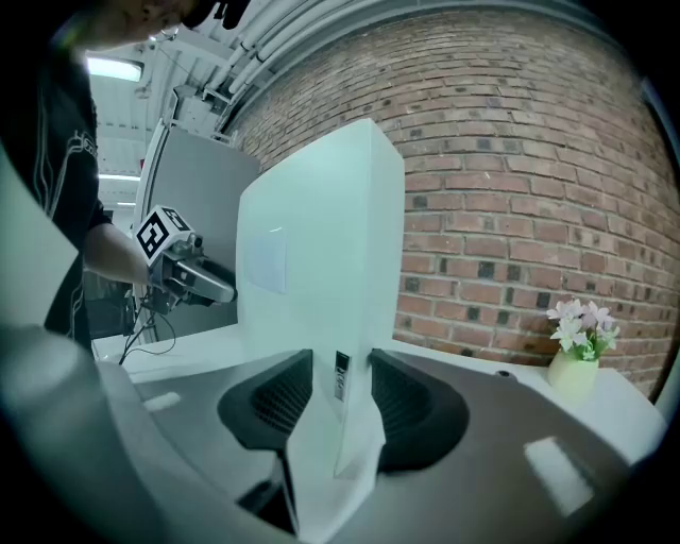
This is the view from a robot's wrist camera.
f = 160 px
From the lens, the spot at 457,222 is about 36 centimetres away.
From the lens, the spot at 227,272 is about 27 centimetres away.
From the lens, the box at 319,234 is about 11 centimetres away.
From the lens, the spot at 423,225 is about 41 centimetres away.
